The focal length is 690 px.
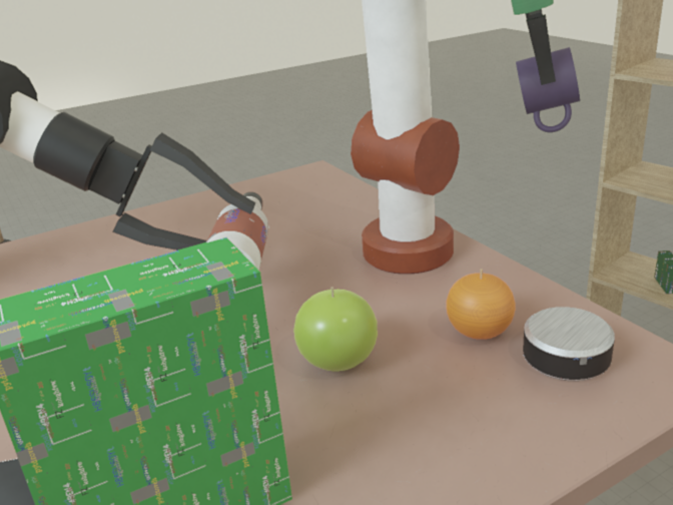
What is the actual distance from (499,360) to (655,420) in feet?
0.503

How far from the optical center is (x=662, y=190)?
4.988ft

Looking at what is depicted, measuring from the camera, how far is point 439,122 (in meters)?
0.792

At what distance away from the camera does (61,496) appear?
0.446 metres

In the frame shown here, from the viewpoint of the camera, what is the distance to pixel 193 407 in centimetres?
46.8

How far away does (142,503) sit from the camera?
478mm

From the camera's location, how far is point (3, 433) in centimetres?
64.6

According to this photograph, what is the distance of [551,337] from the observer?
65.3cm

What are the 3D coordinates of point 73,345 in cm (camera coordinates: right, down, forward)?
(-15.4, 5.4, 41.1)

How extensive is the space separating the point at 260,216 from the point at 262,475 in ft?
1.105

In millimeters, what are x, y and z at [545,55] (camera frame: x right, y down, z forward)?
(300, -283, 980)

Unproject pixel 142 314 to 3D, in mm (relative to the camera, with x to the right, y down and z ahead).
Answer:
(-118, 37, 424)

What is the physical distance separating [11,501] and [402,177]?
502 millimetres

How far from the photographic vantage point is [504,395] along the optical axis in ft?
2.090

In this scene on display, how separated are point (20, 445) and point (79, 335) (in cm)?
7.7

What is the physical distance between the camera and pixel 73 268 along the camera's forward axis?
93.8 centimetres
